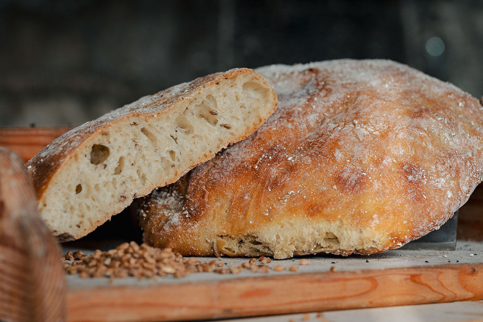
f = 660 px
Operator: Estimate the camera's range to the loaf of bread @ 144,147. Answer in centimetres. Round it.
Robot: Its depth is about 43 centimetres.
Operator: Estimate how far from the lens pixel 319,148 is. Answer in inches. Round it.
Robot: I'd say 17 inches.
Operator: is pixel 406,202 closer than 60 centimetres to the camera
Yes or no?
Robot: Yes.
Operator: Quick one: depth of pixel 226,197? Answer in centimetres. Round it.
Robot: 45 centimetres.
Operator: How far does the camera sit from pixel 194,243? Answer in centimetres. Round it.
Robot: Roughly 44 centimetres.
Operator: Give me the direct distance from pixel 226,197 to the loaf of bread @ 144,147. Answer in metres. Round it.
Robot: Somewhere around 0.07 metres.
